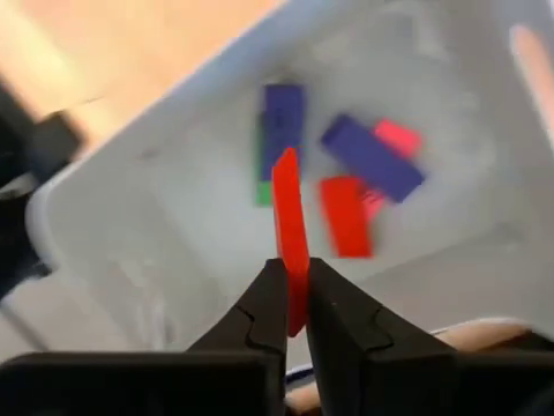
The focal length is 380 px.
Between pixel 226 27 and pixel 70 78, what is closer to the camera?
pixel 226 27

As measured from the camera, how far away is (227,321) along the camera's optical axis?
0.221 feet

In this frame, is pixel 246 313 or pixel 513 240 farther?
pixel 513 240

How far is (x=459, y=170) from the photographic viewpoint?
18.3 centimetres

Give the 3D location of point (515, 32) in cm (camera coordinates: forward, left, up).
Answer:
(15.7, -9.7, 7.1)

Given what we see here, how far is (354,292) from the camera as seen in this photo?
0.081 meters

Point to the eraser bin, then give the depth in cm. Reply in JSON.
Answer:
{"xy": [174, 197], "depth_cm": 22.7}

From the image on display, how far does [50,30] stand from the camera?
0.675ft

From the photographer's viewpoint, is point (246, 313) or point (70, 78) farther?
point (70, 78)

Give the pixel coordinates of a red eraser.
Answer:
(284, 231)

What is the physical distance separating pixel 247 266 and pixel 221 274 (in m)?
0.020

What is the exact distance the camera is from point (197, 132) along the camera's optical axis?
208mm

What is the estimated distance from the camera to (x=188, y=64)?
195 mm

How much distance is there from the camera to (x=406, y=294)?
0.206 m

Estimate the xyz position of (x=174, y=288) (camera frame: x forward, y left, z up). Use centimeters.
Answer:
(21.8, 6.1, -4.8)

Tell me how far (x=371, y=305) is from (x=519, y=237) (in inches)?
5.85

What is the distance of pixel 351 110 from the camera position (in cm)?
18.4

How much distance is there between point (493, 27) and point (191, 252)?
7.60 inches

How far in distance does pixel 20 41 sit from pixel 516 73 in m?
0.262
